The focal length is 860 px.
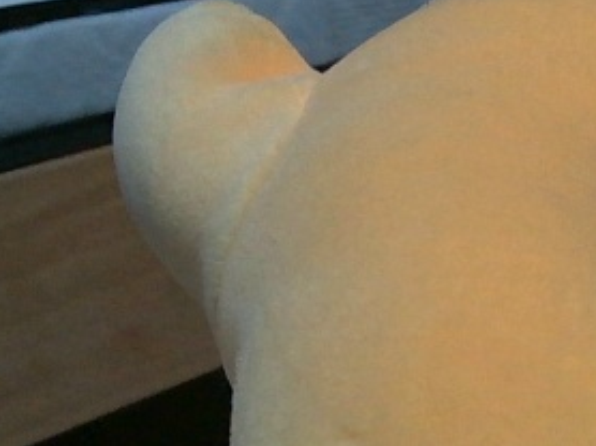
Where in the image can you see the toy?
(573, 305)

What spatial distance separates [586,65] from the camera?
0.106 meters

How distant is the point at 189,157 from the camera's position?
132 mm

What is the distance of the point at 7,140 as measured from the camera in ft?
1.472

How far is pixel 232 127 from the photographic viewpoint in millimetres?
129

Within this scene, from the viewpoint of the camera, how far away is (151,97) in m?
0.152
